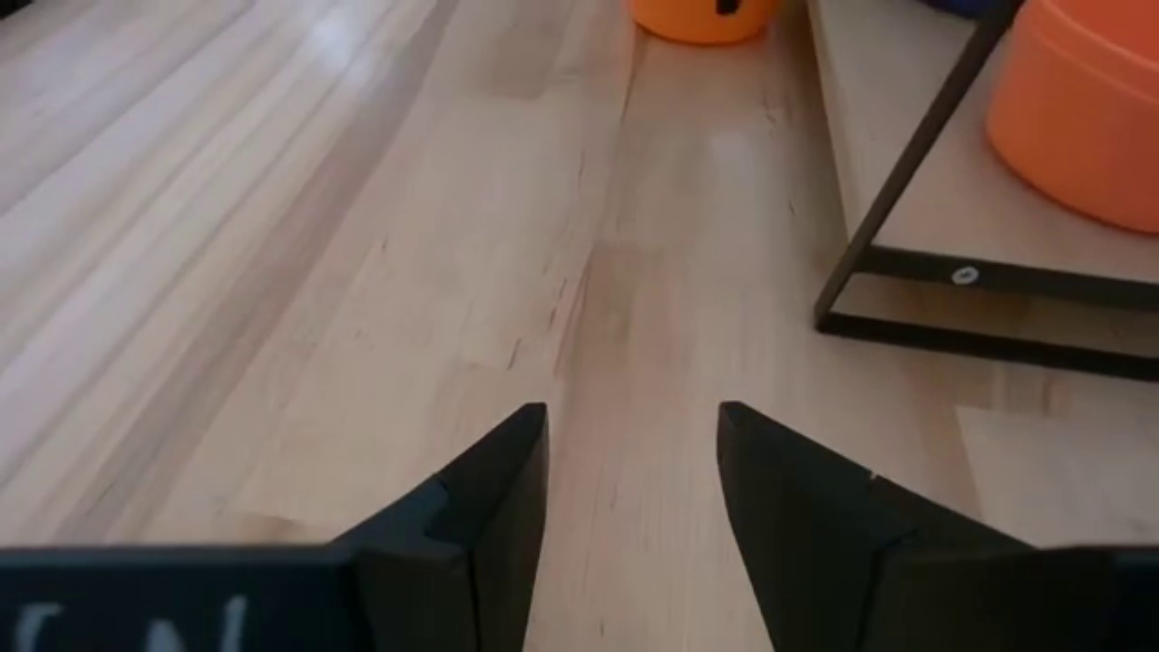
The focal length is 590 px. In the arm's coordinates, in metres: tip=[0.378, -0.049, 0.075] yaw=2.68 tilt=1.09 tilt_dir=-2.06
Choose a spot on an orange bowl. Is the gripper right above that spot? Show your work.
Orange bowl: pixel (1072, 120)
Going straight down, the gripper lands at: (605, 584)
Error right in the image ≈ 0.147 m
Error up in the image ≈ 0.118 m
Image right, in the arm's axes = (cos(yaw), sin(yaw)) = (cos(2.68), sin(2.68)) = (-0.895, 0.445)
Image up, in the arm's axes = (-sin(yaw), cos(yaw)) = (-0.445, -0.895)
Move = error right × image right + error up × image up = 0.147 × (-0.895, 0.445) + 0.118 × (-0.445, -0.895) = (-0.184, -0.040) m
New position = tip + move = (0.378, -0.049) + (-0.184, -0.040) = (0.194, -0.089) m
Length of the move = √((-0.184)² + (-0.040)²) = 0.188 m
Lined up (within 0.02 m)? 0.188 ≥ 0.02, so no
